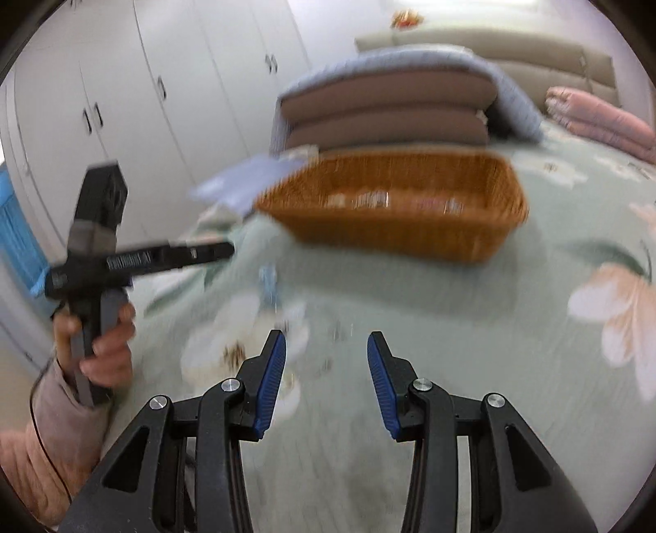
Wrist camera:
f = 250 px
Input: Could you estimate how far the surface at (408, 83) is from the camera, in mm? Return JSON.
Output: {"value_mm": 481}
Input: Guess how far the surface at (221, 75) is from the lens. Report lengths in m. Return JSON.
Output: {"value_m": 1.03}
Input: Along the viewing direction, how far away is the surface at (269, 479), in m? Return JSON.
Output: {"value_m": 0.11}
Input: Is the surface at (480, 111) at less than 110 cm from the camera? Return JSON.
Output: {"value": true}
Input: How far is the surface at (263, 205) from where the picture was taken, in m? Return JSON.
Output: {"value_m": 0.27}
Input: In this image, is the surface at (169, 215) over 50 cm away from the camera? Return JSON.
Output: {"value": true}
